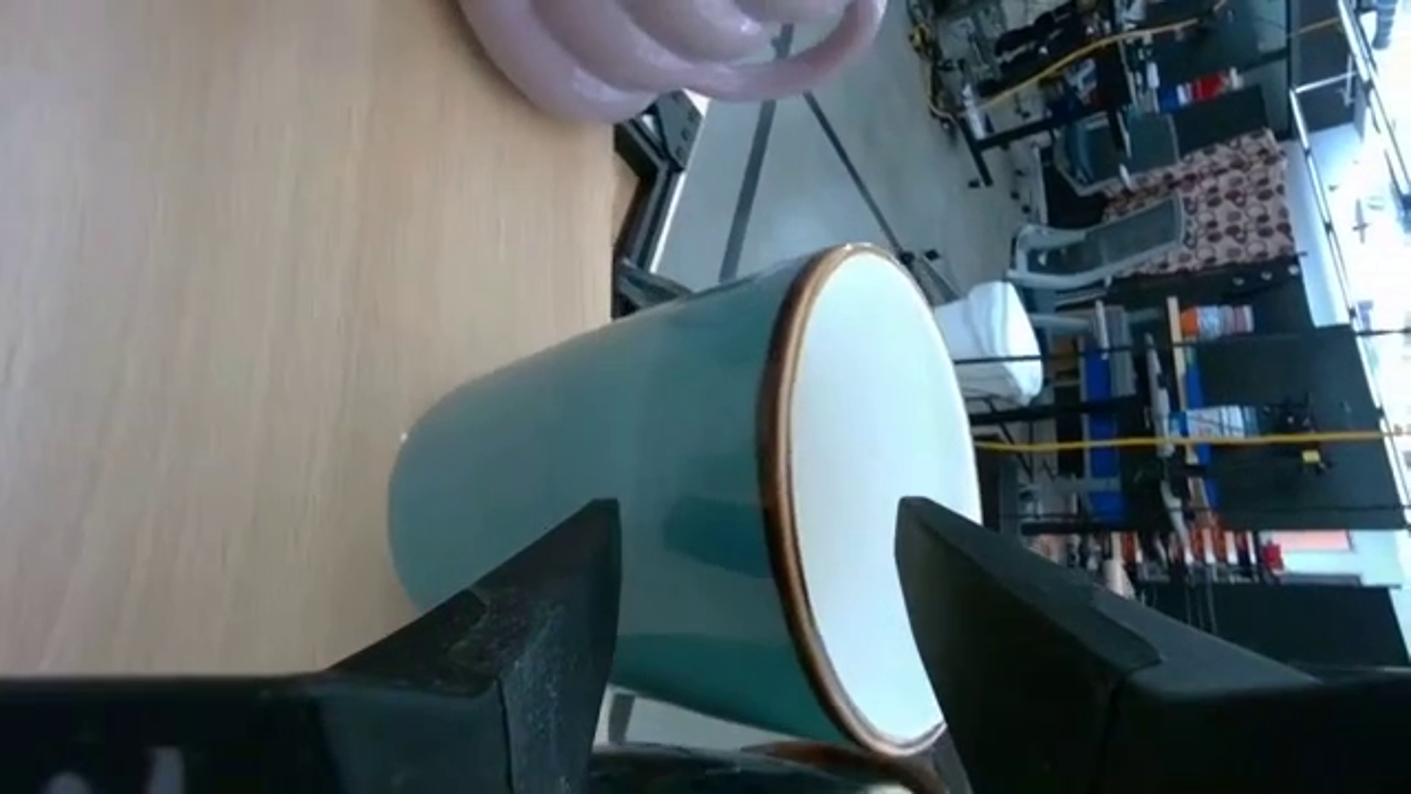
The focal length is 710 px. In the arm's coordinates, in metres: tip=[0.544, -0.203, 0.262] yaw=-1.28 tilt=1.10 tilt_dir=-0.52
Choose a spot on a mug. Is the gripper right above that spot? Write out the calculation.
Mug: at (706, 486)
Where the gripper would land: (738, 524)
Gap right in the picture ≈ -0.007 m
Gap up in the picture ≈ 0.006 m
Picture right, in the arm's axes = (cos(yaw), sin(yaw)) = (cos(-1.28), sin(-1.28)) = (0.287, -0.958)
Picture up, in the arm's axes = (-sin(yaw), cos(yaw)) = (0.958, 0.287)
Move = gap right × picture right + gap up × picture up = -0.007 × (0.287, -0.958) + 0.006 × (0.958, 0.287) = (0.004, 0.008) m
Target = tip + move = (0.544, -0.203) + (0.004, 0.008) = (0.548, -0.195) m
Length of the move = √(0.004² + 0.008²) = 0.009 m
Lined up (within 0.02 m)? 0.009 < 0.02, so yes
